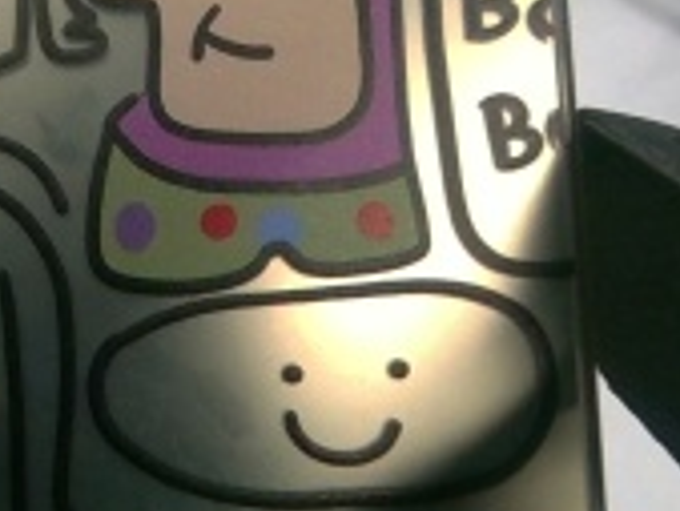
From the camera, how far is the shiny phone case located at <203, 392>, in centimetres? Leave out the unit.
8.2
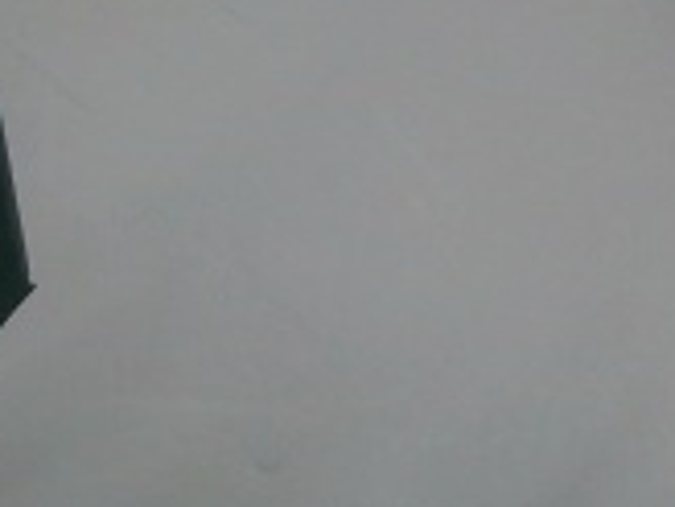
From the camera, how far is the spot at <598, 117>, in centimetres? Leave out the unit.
25.9
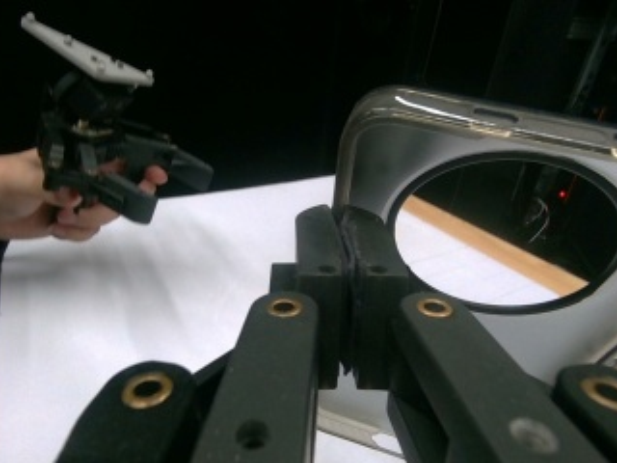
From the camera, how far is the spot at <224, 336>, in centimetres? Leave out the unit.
34.3
